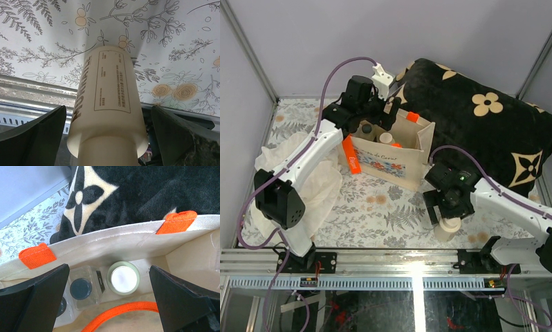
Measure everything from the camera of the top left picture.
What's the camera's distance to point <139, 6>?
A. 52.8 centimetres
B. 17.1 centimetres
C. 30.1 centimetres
B
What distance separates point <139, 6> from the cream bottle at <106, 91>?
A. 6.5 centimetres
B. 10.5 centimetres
B
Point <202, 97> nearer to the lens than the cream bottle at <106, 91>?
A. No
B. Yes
A
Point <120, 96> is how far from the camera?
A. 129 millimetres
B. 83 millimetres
A
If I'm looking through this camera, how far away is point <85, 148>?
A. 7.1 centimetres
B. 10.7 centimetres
B
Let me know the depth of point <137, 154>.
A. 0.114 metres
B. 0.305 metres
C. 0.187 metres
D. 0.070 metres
A
